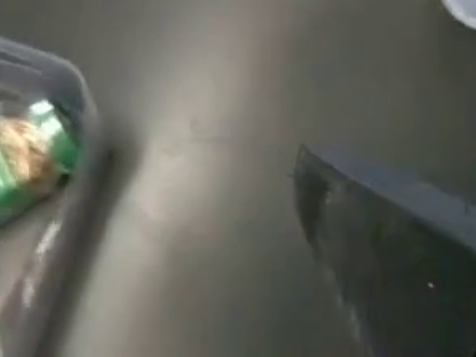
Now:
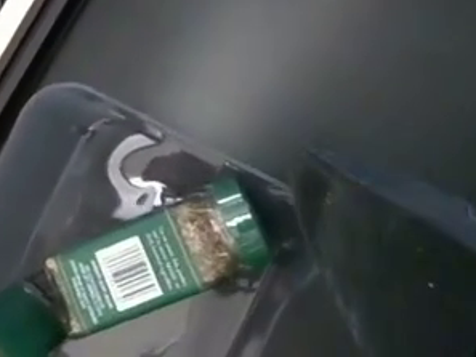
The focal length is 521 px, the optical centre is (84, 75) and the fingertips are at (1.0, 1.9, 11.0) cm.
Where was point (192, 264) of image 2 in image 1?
[7, 166]
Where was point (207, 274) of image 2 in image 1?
[19, 175]
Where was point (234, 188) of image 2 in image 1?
[42, 95]
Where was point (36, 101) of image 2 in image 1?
out of view
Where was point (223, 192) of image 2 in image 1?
[33, 99]
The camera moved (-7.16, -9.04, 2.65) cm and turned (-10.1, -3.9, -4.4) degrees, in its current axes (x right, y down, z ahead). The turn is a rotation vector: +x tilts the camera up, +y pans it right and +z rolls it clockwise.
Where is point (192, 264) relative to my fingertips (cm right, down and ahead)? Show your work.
In image 1: (7, 166)
Lens distortion: small
Corrected for the turn = (7, 166) rotated by (10.1, 3.9, 4.4) degrees = (41, 68)
Parallax in y = 68 - 264 = -196 px
Pixels from centre = 68 - 75 = -7 px
Depth = (focal length × move down - pixels from centre × move ahead) / parallax = (521 × (-9.04) - (-7) × 2.65) / (-196) = (-4709.84 - (-18.55)) / (-196) = -4691.29 / (-196) = 23.9 cm
Right of the camera = (x - centre x) × depth / focal length = (192 - 84) × 23.9 / 521 = 5.0 cm
Down from the camera = (y - centre y) × depth / focal length = (264 - 75) × 23.9 / 521 = 8.7 cm
From the fingertips = (right, down, depth) - fingertips = (5.0, 8.7, 23.9) - (1.0, 1.9, 11.0) = (4.0, 6.8, 12.9) cm
If I closed now, would that point be between the fingertips? no
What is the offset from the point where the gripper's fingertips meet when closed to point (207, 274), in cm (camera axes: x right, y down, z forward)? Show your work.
In image 1: (19, 175)
Lens distortion: small
Corrected for the turn = (19, 175) rotated by (10.1, 3.9, 4.4) degrees = (52, 78)
Parallax in y = 78 - 274 = -196 px
Pixels from centre = 78 - 75 = 3 px
Depth = (focal length × move down - pixels from centre × move ahead) / parallax = (521 × (-9.04) - 3 × 2.65) / (-196) = (-4709.84 - 7.95) / (-196) = -4717.79 / (-196) = 24.1 cm
Right of the camera = (x - centre x) × depth / focal length = (207 - 84) × 24.1 / 521 = 5.7 cm
Down from the camera = (y - centre y) × depth / focal length = (274 - 75) × 24.1 / 521 = 9.2 cm
From the fingertips = (right, down, depth) - fingertips = (5.7, 9.2, 24.1) - (1.0, 1.9, 11.0) = (4.7, 7.3, 13.1) cm
If I closed now, would that point be between the fingertips? no
